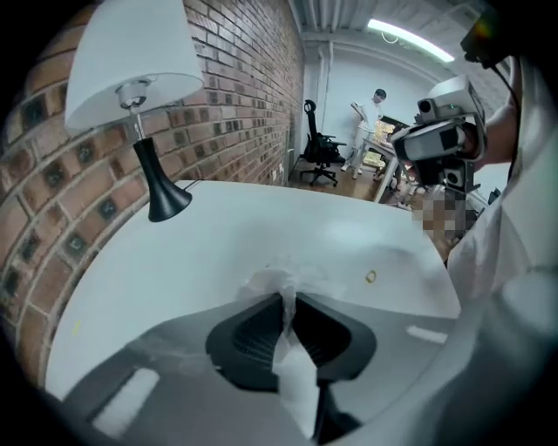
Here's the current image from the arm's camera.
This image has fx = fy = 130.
For this image, determine the depth of the point at 207,307. I need it in cm.
10.3 cm

How far back from the lens is the point at 291,179? I need it in cm.
200.1 cm

Checking: how far is the point at 352,130 from my camera right now? I need it in cm.
211.1 cm

Tell me how far into the scene the point at 208,297 sits, measured from the camera. I need it in cm.
11.0 cm

Please compute the straight-line distance between the point at 281,247 and the point at 291,179. I need it in cm.
200.6 cm

So is the point at 258,144 further from the camera than 180 cm, would you say?
no

what's the real distance the point at 208,297 to the point at 207,307
I need it in cm.
1.0 cm

Say the depth of the point at 272,256. I need it in cm.
14.8 cm

